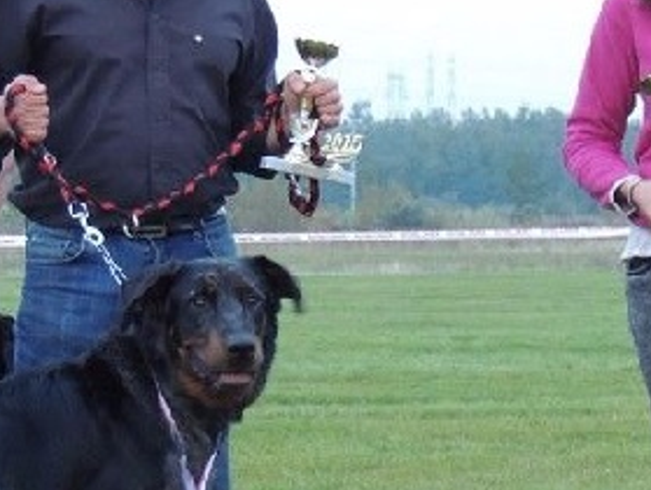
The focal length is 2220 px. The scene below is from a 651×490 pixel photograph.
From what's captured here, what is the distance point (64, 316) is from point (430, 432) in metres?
7.76

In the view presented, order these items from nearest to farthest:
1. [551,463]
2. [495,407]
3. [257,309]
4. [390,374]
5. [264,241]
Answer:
[257,309], [551,463], [495,407], [390,374], [264,241]

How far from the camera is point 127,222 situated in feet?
18.7

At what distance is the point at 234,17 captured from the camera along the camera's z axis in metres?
5.74

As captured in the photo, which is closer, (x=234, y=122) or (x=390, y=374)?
(x=234, y=122)

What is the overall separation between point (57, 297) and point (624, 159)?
150 centimetres

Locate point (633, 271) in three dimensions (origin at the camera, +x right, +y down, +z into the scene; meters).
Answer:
(0.77, 0.07, 5.50)

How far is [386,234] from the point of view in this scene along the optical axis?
44575mm

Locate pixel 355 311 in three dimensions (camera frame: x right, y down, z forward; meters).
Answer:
(0.37, 0.82, 27.24)

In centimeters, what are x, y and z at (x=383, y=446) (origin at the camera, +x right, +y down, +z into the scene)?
(33, 115, 1258)

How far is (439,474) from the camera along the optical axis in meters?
11.4

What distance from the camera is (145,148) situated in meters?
5.65

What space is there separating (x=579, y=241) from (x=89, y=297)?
37.1m

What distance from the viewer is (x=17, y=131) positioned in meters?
5.37

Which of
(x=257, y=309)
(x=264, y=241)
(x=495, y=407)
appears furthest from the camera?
(x=264, y=241)

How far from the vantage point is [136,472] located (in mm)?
5295

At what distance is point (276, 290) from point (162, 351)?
0.35 metres

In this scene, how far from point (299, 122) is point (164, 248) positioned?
49cm

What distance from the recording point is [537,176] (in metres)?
69.1

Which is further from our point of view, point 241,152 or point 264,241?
point 264,241

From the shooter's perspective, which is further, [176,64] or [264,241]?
[264,241]

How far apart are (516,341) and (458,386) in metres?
5.06

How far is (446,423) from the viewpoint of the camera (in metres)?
13.8
